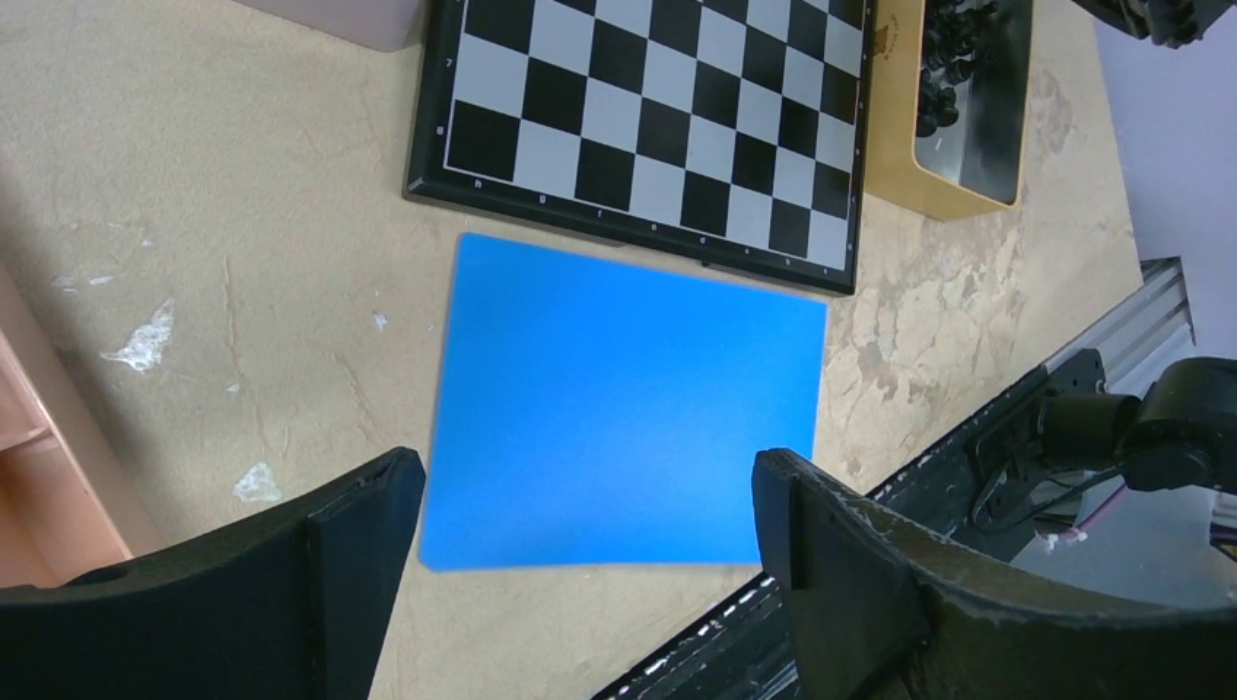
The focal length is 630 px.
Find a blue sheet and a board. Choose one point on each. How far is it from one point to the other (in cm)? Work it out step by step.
Blue sheet: at (633, 372), depth ≈ 33.8 cm
Board: at (646, 123), depth ≈ 33.1 cm
Gap in the image plane ≈ 13.2 cm
Depth gap = 33.8 − 33.1 = 0.7 cm
Straight-line distance = √(gap in the image plane² + depth gap²) = √(13.2² + 0.7²) = 13.2 cm
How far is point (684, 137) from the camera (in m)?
0.342
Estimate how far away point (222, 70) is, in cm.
25.3
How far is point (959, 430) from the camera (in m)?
0.483
